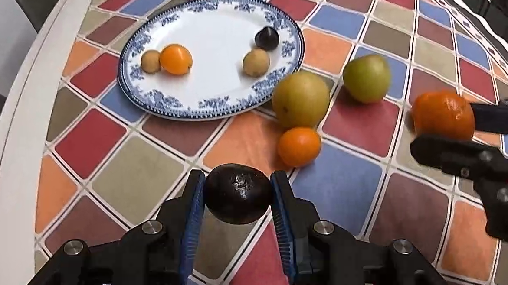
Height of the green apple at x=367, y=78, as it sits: 46mm.
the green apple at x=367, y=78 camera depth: 218mm.
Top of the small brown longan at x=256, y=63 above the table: 26mm.
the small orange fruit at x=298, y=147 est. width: 35mm.
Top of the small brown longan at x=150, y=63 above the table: 25mm.
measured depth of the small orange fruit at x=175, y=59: 270mm.
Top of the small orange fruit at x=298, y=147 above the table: 28mm.
